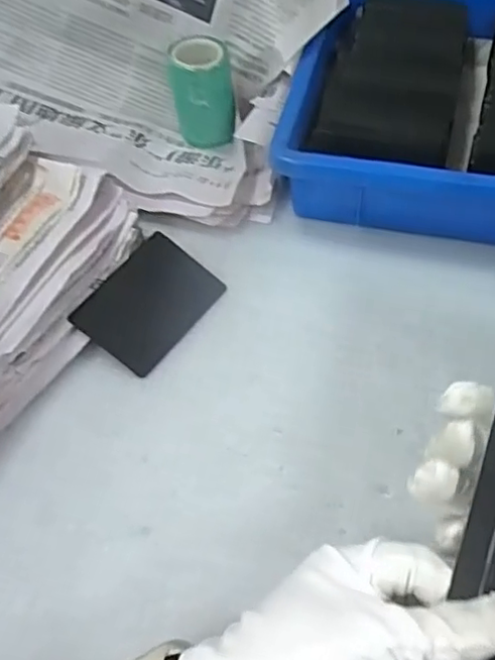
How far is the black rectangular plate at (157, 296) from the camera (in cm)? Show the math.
Edges: (192, 257), (103, 349)
Physical size ≈ 8.1 cm
Size in the image = √((192 − 103)² + (349 − 257)²) = 128 px
Focal length ≈ 630 px
Distance from the camera = focal length × physical size / size in the image = 630 × 8.1 / 128 = 39.9 cm
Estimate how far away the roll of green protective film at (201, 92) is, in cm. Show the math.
Edges: (193, 36), (212, 148)
Physical size ≈ 8.2 cm
Size in the image = √((212 − 193)² + (148 − 36)²) = 114 px
Distance from the camera = focal length × physical size / size in the image = 630 × 8.2 / 114 = 45.3 cm
